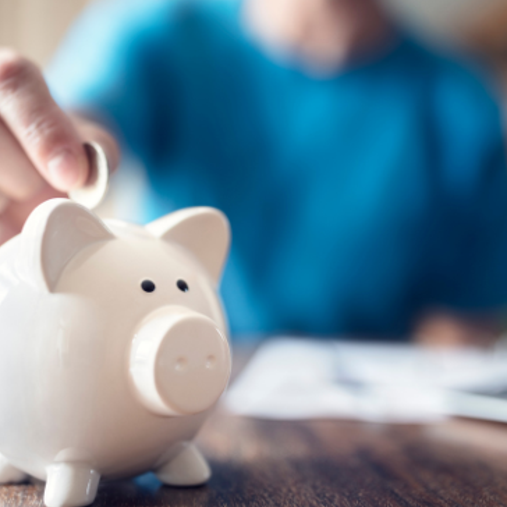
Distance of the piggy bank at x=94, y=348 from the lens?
33.4 cm
